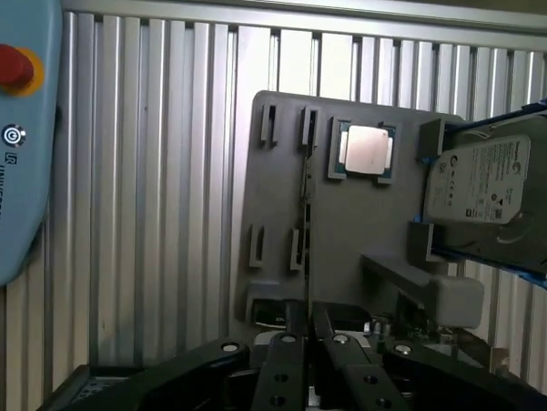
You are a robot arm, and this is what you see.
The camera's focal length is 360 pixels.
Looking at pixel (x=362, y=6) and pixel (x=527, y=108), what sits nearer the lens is pixel (x=527, y=108).
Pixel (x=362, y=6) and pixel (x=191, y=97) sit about 7.2 inches from each other.
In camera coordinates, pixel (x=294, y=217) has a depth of 13.0 inches.
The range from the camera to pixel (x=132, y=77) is 12.8 inches.
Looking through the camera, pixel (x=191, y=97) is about 13.1 inches away.
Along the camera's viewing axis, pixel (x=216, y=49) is 13.0 inches out.
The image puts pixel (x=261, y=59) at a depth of 13.2 inches.
